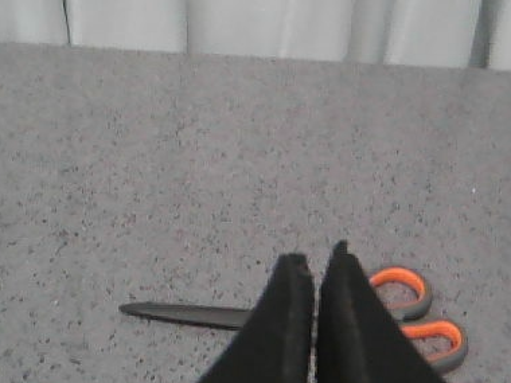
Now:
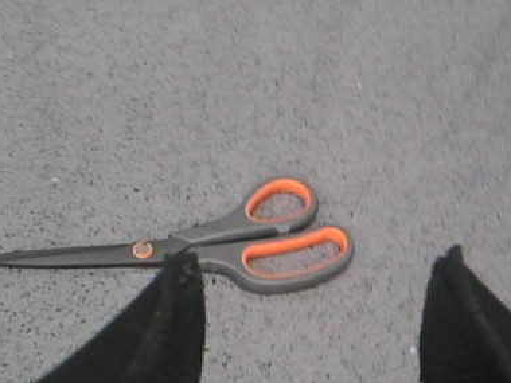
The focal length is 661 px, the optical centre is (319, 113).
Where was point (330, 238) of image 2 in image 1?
[442, 333]
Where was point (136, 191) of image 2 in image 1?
[258, 263]
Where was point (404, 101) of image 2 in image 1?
out of view
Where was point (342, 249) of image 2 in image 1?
[455, 345]
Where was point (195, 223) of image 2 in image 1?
hidden
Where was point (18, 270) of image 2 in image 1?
[147, 321]
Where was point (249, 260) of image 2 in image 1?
hidden
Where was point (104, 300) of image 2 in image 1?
hidden
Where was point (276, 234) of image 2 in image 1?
hidden
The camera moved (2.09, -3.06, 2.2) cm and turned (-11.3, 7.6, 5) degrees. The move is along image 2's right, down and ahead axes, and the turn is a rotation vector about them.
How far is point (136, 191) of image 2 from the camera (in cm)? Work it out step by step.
Same point in image 1: (258, 263)
Lens distortion: small
Corrected for the turn = (258, 263) rotated by (11.3, -7.6, -5) degrees = (178, 140)
Shift in y = 140 - 191 = -51 px
Pixels from centre = 140 - 113 = 27 px
Depth = (focal length · move down - pixels from centre · move ahead) / shift = (661 · (-3.06) - 27 · 2.2) / (-51) = (-2022.66 - 59.4) / (-51) = -2082.06 / (-51) = 40.8 cm
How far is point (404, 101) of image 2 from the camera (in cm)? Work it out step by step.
Same point in image 1: out of view, so can't triangulate
Depth by eye ≈ 50.9 cm
